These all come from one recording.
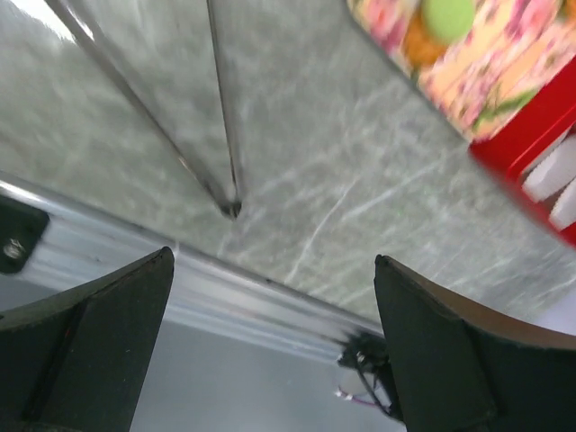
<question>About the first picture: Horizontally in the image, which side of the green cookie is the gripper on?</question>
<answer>left</answer>
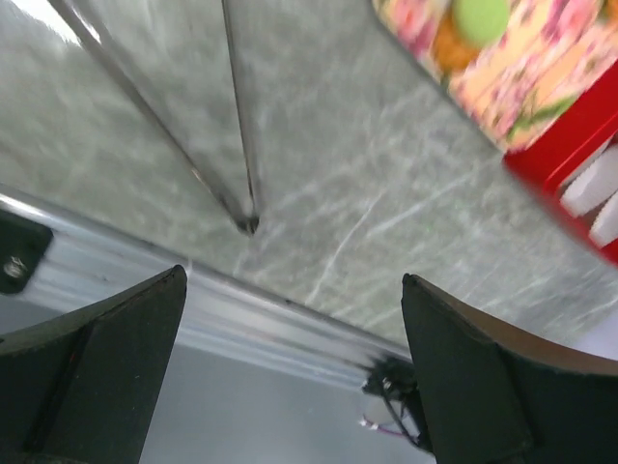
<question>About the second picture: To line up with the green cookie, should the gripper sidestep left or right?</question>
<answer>right</answer>
